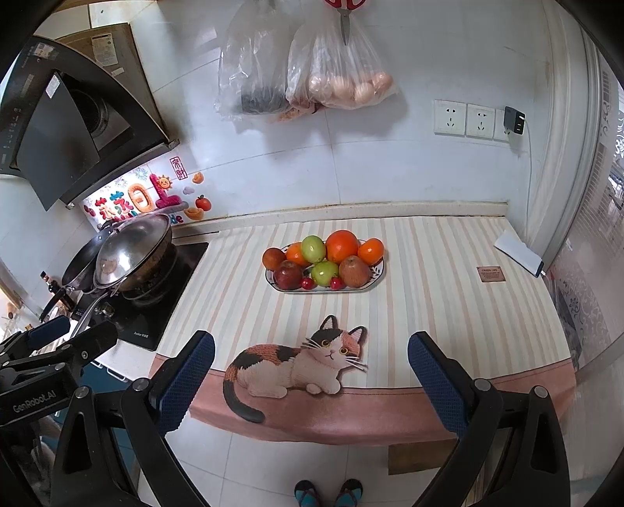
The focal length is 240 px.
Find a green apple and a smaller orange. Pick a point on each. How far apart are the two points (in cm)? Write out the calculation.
Green apple: pixel (313, 249), depth ≈ 51.5 cm
Smaller orange: pixel (371, 250), depth ≈ 50.3 cm
Gap across the image ≈ 12.3 cm
Depth gap = 51.5 - 50.3 = 1.2 cm
Straight-line distance = sqrt(gap across the image^2 + depth gap^2) = sqrt(12.3^2 + 1.2^2) = 12.4 cm
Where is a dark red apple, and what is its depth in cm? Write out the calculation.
Position in the image: (288, 274)
Opposite edges: (272, 275), (303, 275)
Size in pixels = 303 - 272 = 31 px
Real size ≈ 6.6 cm
Depth = focal length * real size / size in pixels = 240 * 6.6 / 31 = 51.1 cm
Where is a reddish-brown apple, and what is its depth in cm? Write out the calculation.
Position in the image: (354, 271)
Opposite edges: (345, 258), (363, 285)
Size in pixels = sqrt((363 - 345)^2 + (285 - 258)^2) = 32 px
Real size ≈ 6.7 cm
Depth = focal length * real size / size in pixels = 240 * 6.7 / 32 = 50.2 cm
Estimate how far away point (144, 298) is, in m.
0.593
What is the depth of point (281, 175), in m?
0.638
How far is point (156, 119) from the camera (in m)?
0.480
